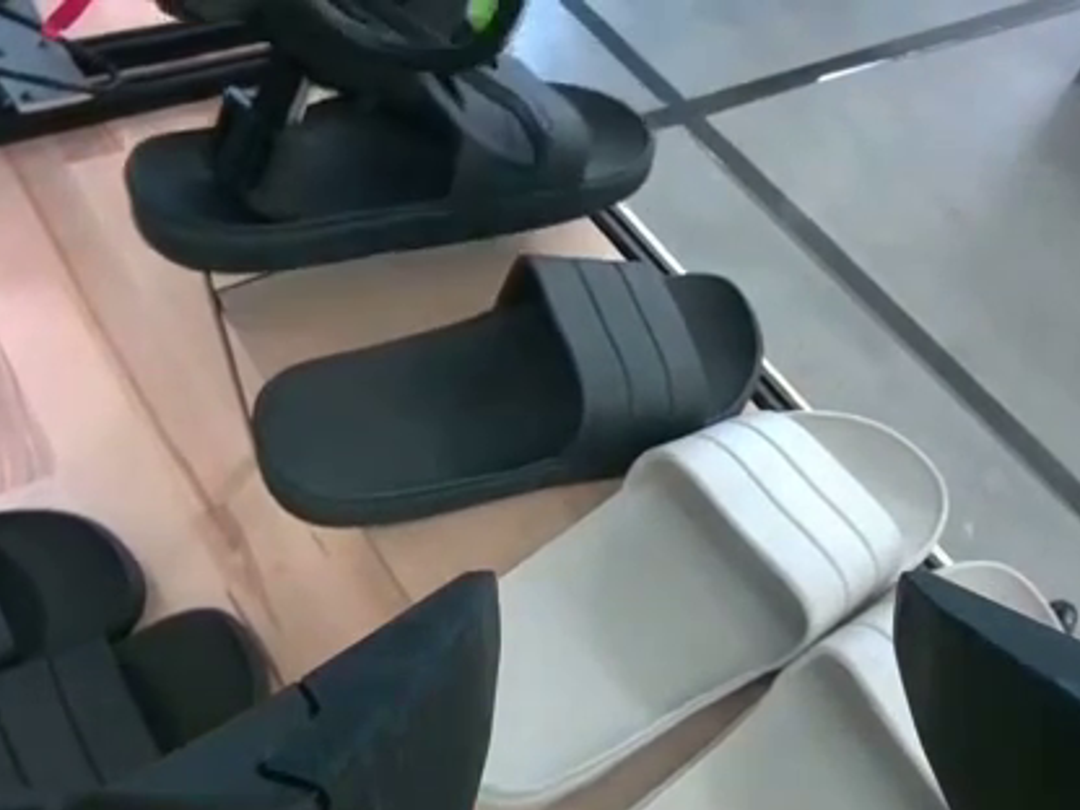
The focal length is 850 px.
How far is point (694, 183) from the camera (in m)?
2.10
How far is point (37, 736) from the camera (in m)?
0.37
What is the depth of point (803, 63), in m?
2.49
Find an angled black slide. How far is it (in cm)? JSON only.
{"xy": [76, 717], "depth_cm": 37.8}
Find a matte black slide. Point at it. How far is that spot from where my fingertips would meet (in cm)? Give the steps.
Where the fingertips would meet: at (713, 614), depth ≈ 10.9 cm
Matte black slide: at (520, 133), depth ≈ 39.4 cm
Forward = object depth − fingertip depth = 39.4 − 10.9 = 28.5 cm
Right of the fingertips ≈ -6.2 cm
Down from the fingertips ≈ -17.4 cm
Total distance = √(forward² + right² + down²) = √(28.5² + (-6.2)² + (-17.4)²) = 34.0 cm
